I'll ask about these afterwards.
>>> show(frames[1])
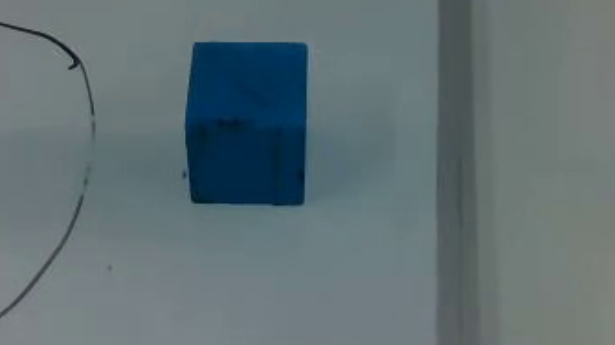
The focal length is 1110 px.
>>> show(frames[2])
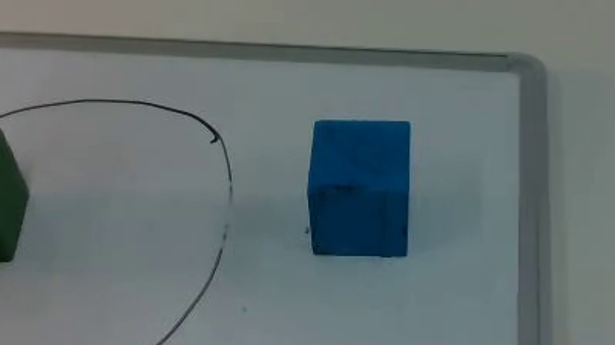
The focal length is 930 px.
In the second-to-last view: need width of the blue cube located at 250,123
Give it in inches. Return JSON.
{"estimate_in": 1.9}
